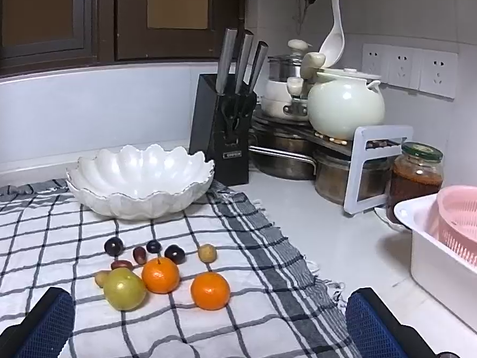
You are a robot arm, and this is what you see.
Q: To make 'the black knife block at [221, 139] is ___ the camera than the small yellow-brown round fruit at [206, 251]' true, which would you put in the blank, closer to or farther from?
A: farther from
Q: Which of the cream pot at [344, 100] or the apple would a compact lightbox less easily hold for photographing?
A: the cream pot
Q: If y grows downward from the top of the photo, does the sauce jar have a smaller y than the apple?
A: yes
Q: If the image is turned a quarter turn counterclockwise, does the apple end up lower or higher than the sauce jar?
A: lower
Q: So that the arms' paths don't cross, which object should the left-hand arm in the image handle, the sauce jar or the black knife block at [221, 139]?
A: the black knife block
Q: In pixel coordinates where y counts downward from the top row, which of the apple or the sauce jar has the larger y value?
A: the apple
